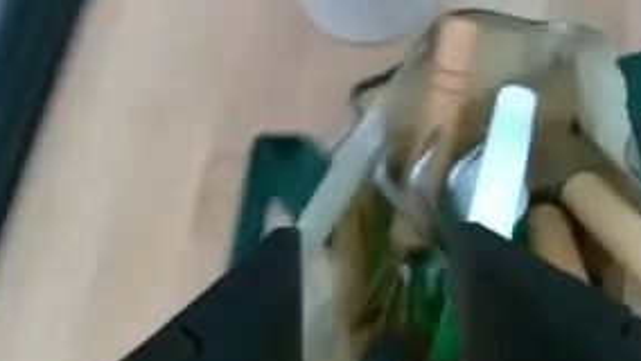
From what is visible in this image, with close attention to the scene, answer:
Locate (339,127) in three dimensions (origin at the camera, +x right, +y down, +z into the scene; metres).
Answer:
(0.011, -0.031, 0.420)

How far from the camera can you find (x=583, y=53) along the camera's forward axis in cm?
14.6

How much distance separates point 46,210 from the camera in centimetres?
42.5

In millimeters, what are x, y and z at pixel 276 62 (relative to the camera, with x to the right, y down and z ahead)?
(-27, -73, 442)

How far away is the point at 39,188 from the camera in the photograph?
1.414 feet

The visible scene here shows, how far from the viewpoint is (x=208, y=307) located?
0.078m

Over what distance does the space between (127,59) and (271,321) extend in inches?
16.14

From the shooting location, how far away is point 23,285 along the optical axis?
0.409 m

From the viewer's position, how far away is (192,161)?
0.424 metres

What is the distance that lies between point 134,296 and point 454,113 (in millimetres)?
301

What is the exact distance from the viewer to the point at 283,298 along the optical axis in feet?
0.270

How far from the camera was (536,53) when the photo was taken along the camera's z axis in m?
0.140

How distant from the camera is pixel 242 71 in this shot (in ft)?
1.452

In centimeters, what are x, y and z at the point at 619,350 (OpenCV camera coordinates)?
(2.7, 1.5, 6.9)

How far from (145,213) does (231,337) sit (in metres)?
0.356

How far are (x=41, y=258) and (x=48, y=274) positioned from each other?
0.011m
